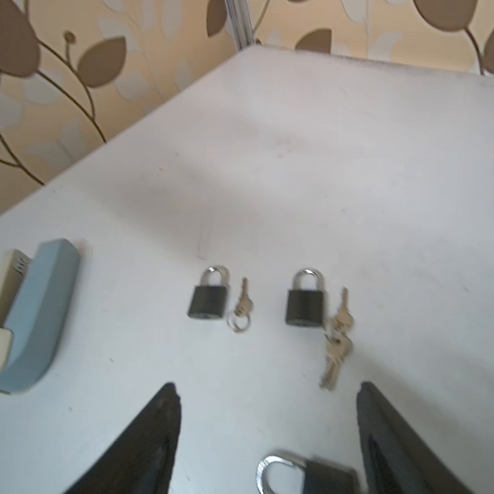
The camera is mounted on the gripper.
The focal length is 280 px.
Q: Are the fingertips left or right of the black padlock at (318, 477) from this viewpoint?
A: left
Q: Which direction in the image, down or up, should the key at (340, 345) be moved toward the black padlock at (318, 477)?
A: down
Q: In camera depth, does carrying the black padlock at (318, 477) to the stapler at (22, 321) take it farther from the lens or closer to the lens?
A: farther
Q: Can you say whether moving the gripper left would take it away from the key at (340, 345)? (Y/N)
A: Y.
